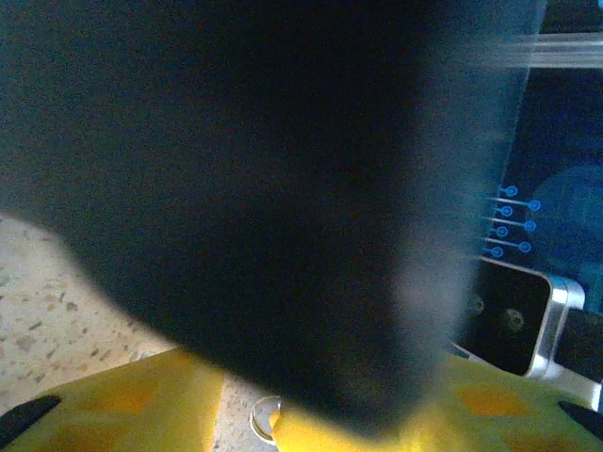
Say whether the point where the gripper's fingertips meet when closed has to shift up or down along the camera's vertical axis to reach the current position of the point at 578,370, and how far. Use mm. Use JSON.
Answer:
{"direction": "down", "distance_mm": 19}

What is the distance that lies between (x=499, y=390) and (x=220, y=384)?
63 mm

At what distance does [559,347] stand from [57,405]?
15.8 cm

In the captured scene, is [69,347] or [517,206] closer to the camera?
[69,347]

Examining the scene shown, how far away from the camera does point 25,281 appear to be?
6.9cm

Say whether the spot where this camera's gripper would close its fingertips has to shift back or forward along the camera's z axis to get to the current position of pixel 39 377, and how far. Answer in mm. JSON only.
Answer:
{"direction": "back", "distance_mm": 18}

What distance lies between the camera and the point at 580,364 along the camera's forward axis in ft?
0.438

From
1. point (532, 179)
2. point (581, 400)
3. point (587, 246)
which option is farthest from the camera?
point (532, 179)

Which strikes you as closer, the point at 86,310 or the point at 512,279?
the point at 86,310

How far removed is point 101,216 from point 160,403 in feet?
0.132

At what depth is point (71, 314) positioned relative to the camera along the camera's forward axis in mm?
79

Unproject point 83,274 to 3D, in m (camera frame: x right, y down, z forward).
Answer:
(-0.047, 0.011, 0.079)

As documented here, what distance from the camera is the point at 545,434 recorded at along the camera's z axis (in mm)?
57

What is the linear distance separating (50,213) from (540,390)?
0.320 ft

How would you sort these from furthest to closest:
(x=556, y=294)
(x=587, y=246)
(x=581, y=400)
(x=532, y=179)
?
(x=532, y=179), (x=587, y=246), (x=556, y=294), (x=581, y=400)

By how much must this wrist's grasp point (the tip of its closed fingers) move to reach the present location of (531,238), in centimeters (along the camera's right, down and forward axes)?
(38.8, -1.2, 52.2)

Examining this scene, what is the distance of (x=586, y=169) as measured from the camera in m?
0.598

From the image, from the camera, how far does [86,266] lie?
79 millimetres

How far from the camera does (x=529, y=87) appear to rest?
65.7 centimetres

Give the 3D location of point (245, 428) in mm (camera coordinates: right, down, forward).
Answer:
(-24, 88, 158)

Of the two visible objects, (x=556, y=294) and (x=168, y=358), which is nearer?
(x=168, y=358)

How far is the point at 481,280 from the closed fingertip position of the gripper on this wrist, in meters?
0.103

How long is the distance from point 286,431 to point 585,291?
65.2cm

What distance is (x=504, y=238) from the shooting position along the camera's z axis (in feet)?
2.074

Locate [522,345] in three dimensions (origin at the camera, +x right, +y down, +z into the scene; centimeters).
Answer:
(8.6, 4.6, 14.1)

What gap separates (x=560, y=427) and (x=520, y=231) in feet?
2.165

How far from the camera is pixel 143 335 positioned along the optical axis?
3.85 inches
